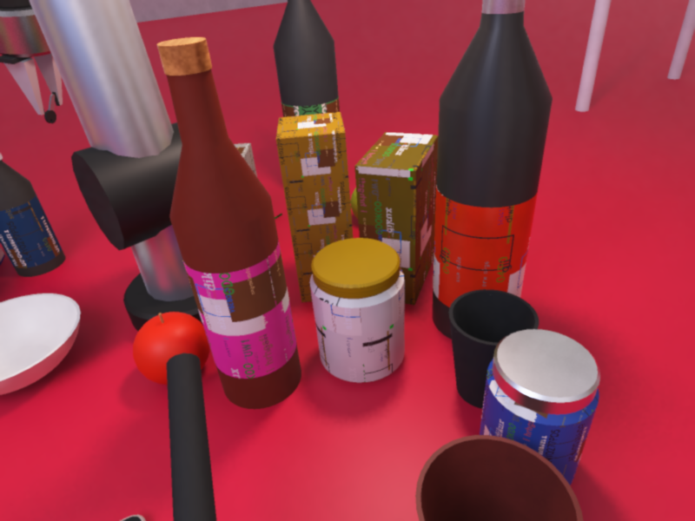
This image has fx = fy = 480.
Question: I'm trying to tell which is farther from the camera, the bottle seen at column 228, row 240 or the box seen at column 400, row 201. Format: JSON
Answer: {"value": "box"}

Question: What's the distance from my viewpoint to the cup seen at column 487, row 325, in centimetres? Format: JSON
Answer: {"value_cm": 42.9}

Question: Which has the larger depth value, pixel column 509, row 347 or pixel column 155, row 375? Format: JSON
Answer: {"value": "pixel column 155, row 375"}

